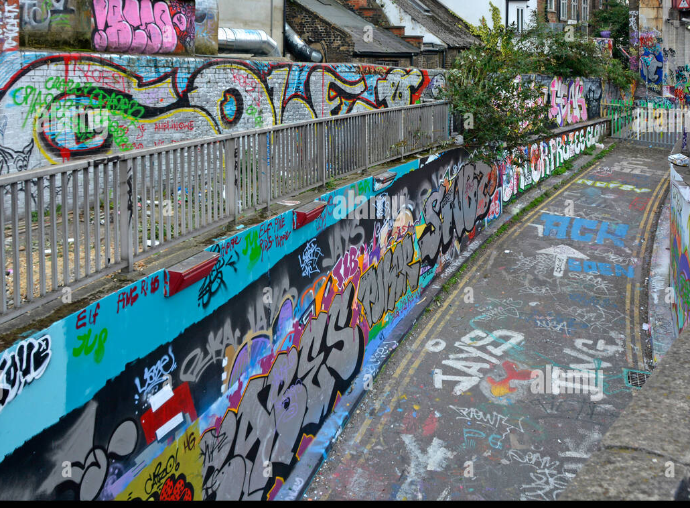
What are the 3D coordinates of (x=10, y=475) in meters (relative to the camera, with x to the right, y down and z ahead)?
(-2.18, 1.45, 4.94)

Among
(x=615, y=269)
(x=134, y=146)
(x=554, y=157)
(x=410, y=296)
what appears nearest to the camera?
(x=134, y=146)

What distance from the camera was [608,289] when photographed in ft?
51.6

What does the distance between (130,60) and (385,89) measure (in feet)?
27.0

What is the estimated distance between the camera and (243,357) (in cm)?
818

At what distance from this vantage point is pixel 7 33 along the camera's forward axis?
9.11 meters

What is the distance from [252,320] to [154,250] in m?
1.75

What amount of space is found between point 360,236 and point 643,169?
16485 mm

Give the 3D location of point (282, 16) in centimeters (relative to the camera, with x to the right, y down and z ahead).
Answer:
(-198, -754, 2345)

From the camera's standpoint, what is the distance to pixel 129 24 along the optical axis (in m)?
11.8

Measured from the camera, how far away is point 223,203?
817 cm

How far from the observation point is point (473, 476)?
992 centimetres

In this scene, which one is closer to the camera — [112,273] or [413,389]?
[112,273]

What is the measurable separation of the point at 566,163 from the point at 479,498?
17.4 m

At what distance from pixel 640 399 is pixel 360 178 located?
885 centimetres

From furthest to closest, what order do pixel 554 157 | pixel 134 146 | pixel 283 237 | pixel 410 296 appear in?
1. pixel 554 157
2. pixel 410 296
3. pixel 134 146
4. pixel 283 237

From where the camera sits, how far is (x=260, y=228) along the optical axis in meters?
8.49

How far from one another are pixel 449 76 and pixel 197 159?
11.1 m

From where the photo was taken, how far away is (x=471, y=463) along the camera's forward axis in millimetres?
10153

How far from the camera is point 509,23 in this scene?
3358cm

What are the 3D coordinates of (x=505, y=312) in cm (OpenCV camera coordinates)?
(317, 116, 1455)

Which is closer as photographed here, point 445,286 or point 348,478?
point 348,478

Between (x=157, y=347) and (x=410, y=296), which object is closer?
(x=157, y=347)
